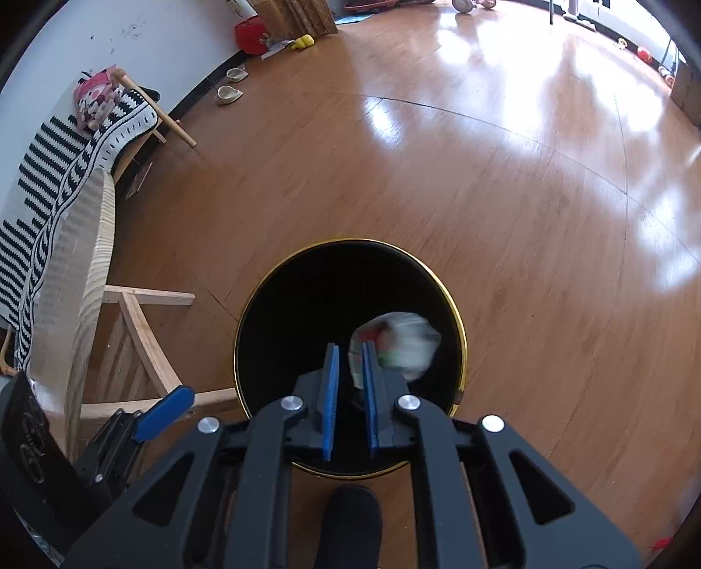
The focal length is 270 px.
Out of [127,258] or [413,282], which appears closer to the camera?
[413,282]

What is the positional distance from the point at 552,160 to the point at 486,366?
538 mm

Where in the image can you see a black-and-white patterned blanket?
[66, 175]

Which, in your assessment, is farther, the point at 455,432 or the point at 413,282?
the point at 413,282

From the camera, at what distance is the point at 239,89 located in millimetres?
1134

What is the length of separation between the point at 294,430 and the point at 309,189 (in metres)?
0.673

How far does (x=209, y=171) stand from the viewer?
34.78 inches

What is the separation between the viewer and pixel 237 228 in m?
0.706

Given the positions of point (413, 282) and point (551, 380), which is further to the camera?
point (551, 380)

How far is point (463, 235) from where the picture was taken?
505 millimetres

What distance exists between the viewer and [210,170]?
881 mm

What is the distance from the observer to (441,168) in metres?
0.569

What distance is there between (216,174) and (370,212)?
2.170ft

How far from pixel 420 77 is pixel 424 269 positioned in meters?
0.879

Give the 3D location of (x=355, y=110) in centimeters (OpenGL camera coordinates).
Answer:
(1.3, 56.6, -73.1)

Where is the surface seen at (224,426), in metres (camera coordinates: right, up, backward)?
(-0.037, -0.041, -0.065)

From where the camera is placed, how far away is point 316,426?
71 mm

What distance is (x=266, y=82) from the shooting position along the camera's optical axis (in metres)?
1.047
